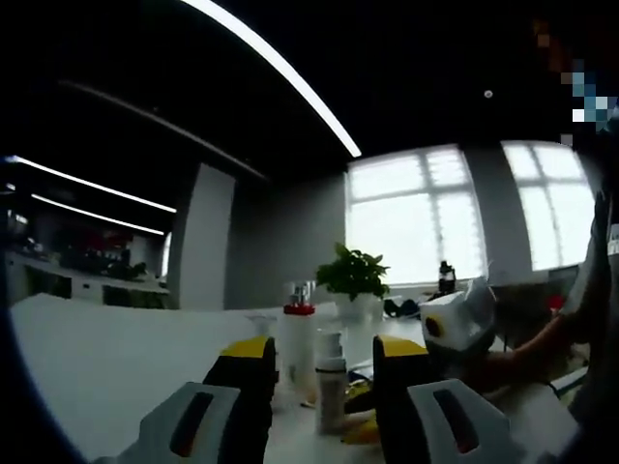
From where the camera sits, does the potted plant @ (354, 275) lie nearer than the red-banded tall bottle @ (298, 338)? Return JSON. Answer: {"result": false}
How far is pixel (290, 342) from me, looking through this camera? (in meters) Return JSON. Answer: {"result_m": 0.258}
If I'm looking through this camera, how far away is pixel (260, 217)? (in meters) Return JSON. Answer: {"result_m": 3.482}
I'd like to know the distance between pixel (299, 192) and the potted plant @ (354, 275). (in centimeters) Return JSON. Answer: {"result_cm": 246.9}
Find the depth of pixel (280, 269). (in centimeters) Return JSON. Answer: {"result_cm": 304.0}
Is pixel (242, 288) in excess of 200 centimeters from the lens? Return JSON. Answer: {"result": true}
